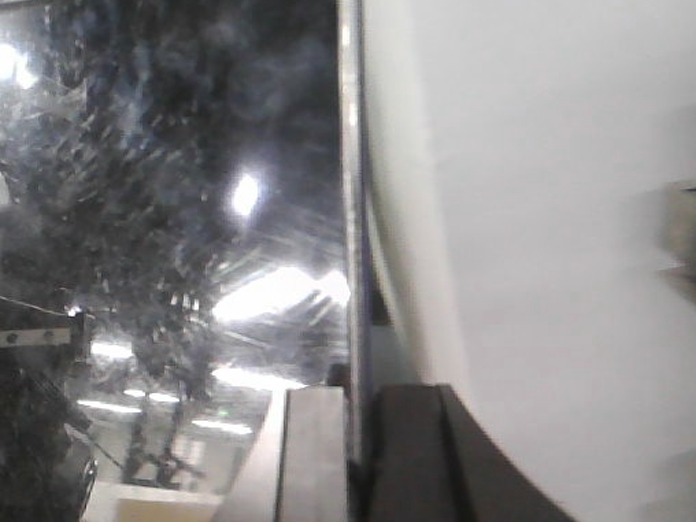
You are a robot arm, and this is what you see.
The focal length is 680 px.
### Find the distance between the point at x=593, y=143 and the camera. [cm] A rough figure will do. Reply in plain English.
75 centimeters or so.

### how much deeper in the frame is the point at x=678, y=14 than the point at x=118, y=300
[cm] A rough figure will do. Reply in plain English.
I'd say 51 centimeters.

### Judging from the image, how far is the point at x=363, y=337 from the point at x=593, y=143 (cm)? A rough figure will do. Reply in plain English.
About 71 centimeters.

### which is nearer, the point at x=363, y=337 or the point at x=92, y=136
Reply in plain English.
The point at x=363, y=337 is closer.

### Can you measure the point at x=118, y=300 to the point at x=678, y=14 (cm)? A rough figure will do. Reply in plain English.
About 72 centimeters.

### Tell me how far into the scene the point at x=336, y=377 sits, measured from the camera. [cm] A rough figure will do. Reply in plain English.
Approximately 12 centimeters.

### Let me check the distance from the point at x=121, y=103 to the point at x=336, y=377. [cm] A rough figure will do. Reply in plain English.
Just about 14 centimeters.

